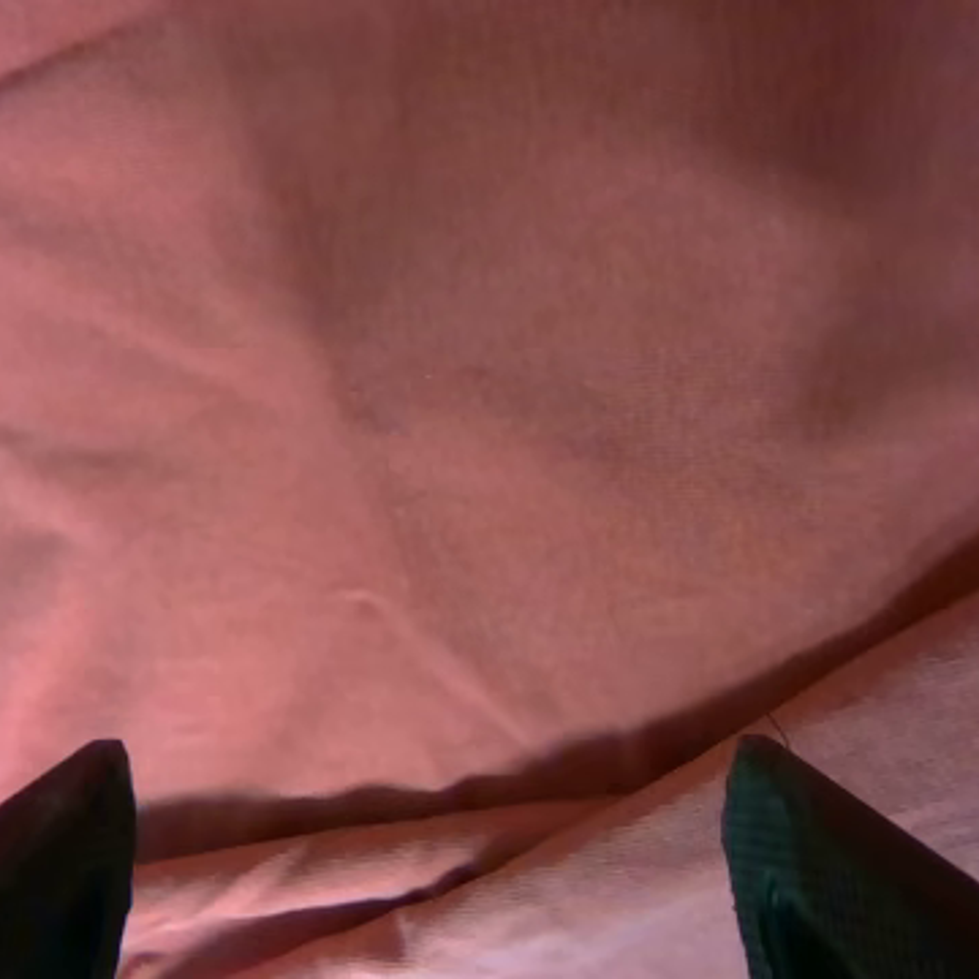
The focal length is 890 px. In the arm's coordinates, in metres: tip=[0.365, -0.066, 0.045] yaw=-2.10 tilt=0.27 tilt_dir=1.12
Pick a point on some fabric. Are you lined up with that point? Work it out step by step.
Fabric: at (387, 403)
Going straight down, the gripper lands at: (518, 554)
Gap right in the image ≈ -0.022 m
Gap up in the image ≈ 0.023 m
Image right, in the arm's axes = (cos(yaw), sin(yaw)) = (cos(-2.10), sin(-2.10)) = (-0.505, -0.863)
Image up, in the arm's axes = (-sin(yaw), cos(yaw)) = (0.863, -0.505)
Move = gap right * image right + gap up * image up = -0.022 * (-0.505, -0.863) + 0.023 * (0.863, -0.505) = (0.031, 0.007) m
Target = tip + move = (0.365, -0.066) + (0.031, 0.007) = (0.396, -0.059) m
Length of the move = sqrt(0.031^2 + 0.007^2) = 0.032 m
Lined up (within 0.02 m)? 0.032 >= 0.02, so no
